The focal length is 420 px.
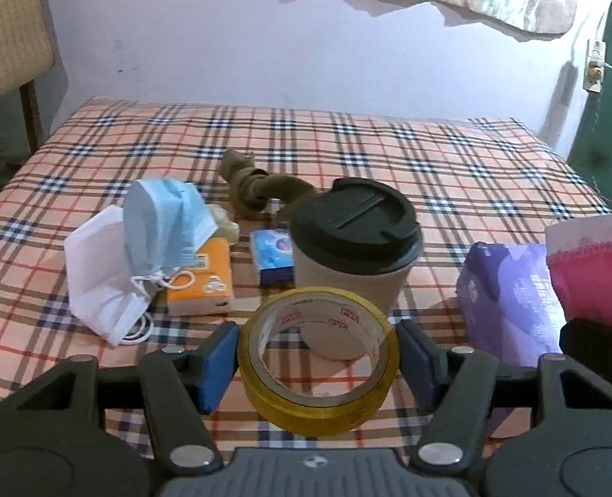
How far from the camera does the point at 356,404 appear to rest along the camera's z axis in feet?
0.413

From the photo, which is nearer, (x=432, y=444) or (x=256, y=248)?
(x=432, y=444)

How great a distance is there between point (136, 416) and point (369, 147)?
48.6 centimetres

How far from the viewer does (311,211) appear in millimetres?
263

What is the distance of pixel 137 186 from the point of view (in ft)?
0.980

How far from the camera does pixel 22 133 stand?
1.107 m

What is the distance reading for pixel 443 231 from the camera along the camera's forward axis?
1.539 ft

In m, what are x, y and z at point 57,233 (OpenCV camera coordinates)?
(-0.268, -0.015, 0.400)

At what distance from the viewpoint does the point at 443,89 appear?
1.095 m

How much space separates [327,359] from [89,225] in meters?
0.239

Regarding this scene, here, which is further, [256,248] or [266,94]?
[266,94]

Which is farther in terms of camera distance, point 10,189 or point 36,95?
point 36,95

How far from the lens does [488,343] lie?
290 millimetres

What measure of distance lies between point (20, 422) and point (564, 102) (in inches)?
56.78

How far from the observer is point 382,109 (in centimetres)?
113.6

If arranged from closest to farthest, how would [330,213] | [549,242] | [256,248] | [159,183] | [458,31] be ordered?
[549,242] → [330,213] → [159,183] → [256,248] → [458,31]

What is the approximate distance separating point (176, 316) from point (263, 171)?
175 millimetres

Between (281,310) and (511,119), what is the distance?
2.656ft

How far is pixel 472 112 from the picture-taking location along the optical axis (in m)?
1.136

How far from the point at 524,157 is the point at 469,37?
21.96 inches

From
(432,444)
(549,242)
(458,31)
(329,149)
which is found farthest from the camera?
(458,31)

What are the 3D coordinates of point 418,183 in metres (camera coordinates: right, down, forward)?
(0.151, -0.086, 0.547)

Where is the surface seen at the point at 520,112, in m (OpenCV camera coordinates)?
(0.656, -0.416, 1.130)
